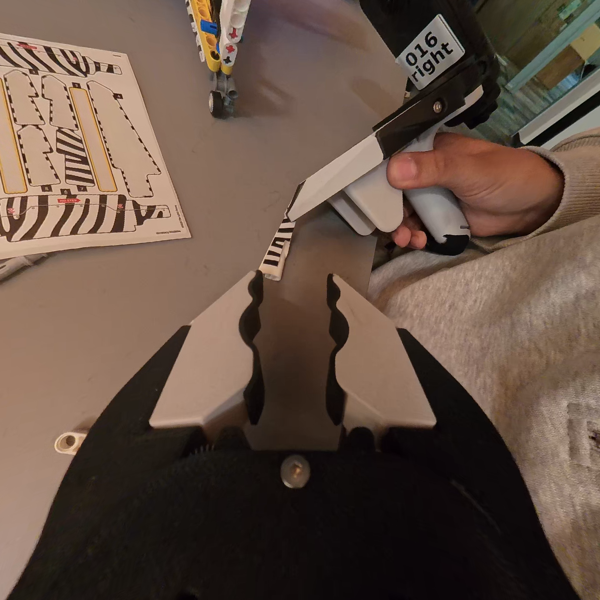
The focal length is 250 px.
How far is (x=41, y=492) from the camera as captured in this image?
0.318 feet

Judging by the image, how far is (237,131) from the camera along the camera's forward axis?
0.628 feet

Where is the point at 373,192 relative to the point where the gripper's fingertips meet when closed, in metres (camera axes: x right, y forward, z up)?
(0.047, 0.008, 0.054)

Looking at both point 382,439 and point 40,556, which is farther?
point 382,439

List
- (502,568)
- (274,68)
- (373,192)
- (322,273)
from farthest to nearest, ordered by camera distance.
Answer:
(274,68) > (322,273) > (373,192) > (502,568)

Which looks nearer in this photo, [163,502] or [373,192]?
[163,502]

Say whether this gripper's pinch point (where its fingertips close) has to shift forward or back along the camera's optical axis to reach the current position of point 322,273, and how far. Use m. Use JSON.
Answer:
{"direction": "forward", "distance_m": 0.030}

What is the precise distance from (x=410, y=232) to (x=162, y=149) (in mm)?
185

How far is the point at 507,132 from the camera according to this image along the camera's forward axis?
2299 millimetres

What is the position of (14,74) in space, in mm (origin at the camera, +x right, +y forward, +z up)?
(-157, 139, 124)

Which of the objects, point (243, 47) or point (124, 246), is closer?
point (124, 246)

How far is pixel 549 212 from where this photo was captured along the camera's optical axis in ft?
0.578

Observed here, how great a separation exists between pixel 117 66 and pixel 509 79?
441.4 cm

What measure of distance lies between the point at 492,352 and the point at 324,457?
5.67 inches

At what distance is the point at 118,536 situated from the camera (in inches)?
1.65

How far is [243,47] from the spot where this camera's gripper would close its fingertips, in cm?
22.8

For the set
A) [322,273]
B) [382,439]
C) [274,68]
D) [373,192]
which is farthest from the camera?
[274,68]

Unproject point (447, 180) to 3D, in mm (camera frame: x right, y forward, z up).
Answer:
(94, 161, 77)

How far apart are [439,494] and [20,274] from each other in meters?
0.174

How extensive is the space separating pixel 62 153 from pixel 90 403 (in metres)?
0.131

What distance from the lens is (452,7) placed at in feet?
0.507

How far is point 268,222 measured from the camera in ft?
0.582

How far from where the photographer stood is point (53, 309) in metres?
0.116

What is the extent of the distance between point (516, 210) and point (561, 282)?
7.1 cm

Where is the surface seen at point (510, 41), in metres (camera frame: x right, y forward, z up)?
(2.356, 2.822, 2.902)

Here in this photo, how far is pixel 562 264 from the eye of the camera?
0.462 feet

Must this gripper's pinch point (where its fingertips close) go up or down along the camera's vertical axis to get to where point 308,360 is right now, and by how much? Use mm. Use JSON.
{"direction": "down", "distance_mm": 52}
